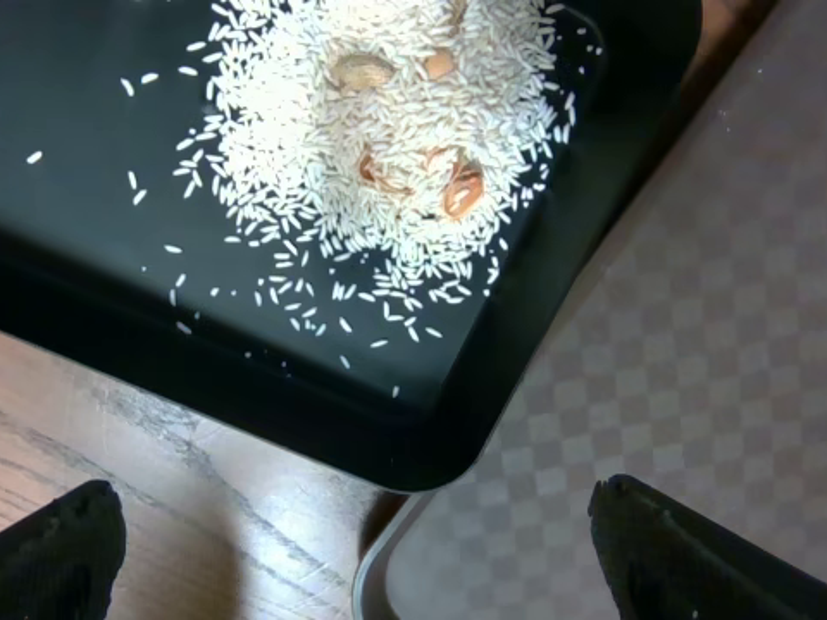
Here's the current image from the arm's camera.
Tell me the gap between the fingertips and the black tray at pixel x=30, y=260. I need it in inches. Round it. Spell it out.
Seven inches
